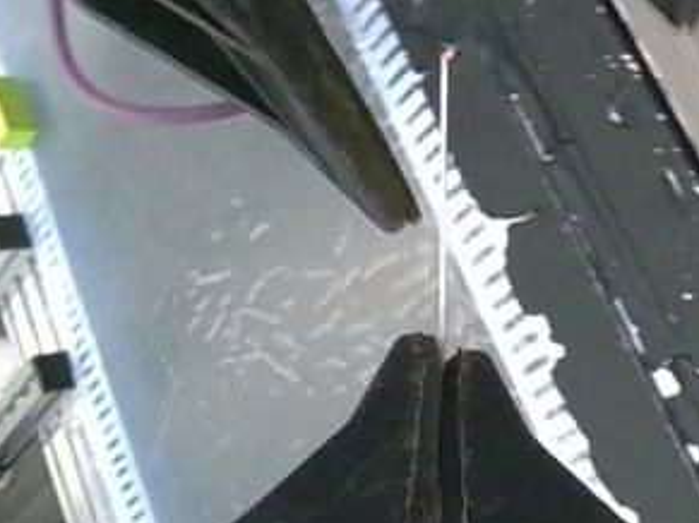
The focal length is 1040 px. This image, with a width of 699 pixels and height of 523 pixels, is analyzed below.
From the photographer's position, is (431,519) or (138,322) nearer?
(431,519)

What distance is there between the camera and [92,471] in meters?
0.78

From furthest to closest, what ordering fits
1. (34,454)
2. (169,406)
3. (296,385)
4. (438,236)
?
(34,454) > (169,406) > (296,385) > (438,236)

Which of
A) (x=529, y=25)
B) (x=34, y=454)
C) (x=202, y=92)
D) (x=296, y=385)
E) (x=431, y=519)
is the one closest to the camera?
(x=431, y=519)

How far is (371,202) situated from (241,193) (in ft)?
1.44

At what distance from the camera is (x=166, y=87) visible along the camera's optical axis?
658 mm

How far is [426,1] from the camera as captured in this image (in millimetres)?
481

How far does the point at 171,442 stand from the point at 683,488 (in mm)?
381

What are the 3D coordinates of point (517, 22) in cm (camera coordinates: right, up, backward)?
(7.4, 10.4, -44.4)

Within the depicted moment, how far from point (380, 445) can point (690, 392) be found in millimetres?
327

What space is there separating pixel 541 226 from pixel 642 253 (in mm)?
50

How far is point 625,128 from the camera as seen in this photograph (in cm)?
40.9

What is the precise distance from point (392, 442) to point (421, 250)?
0.40 meters

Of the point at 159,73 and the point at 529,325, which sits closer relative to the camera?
the point at 529,325

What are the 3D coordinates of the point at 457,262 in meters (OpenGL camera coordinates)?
(0.051, 0.000, -0.483)

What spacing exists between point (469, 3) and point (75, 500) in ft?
1.69

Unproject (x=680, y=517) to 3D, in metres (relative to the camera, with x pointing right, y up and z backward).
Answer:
(0.132, -0.102, -0.403)

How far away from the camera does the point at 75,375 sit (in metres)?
0.79

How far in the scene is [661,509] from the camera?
0.41 m

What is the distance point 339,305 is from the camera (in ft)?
1.80

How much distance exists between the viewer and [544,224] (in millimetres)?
442

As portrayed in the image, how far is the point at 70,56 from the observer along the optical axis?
0.74 metres
